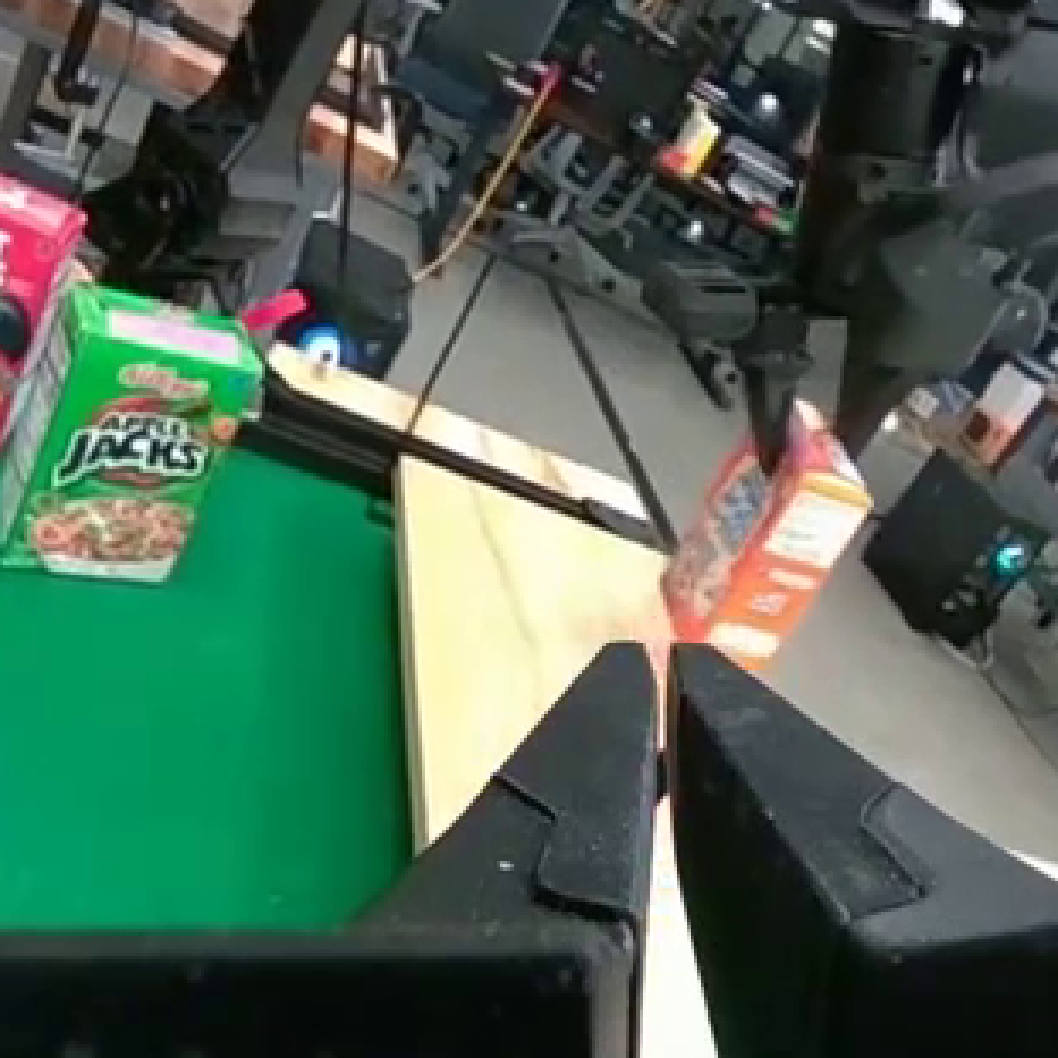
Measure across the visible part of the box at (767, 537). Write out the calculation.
Actual size ≈ 7.3 cm
Edges: (707, 500), (828, 576)
Size in the image = √((828 − 707)² + (576 − 500)²) = 143 px
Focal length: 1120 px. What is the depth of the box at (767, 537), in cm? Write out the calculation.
Depth = focal length × actual size ÷ size in the image = 1120 × 7.3 ÷ 143 = 57.2 cm
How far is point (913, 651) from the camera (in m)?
3.234
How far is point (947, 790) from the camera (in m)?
2.579
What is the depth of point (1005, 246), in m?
0.444
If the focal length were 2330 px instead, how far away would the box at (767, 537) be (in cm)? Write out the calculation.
Depth = focal length × actual size ÷ size in the image = 2330 × 7.3 ÷ 143 = 118.9 cm
